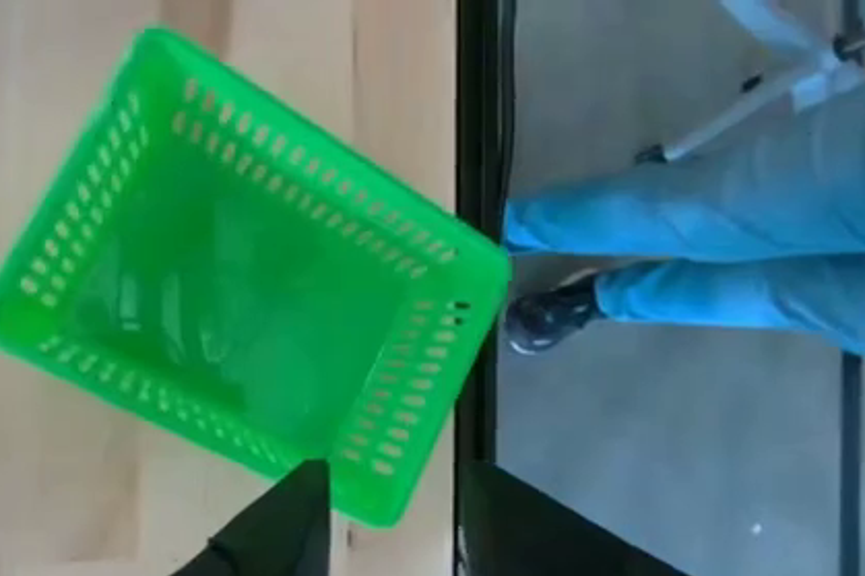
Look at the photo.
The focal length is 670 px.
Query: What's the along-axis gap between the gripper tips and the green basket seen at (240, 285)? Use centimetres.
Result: Around 18.7 cm
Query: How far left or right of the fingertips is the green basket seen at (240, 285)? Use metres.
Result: Left 0.057 m
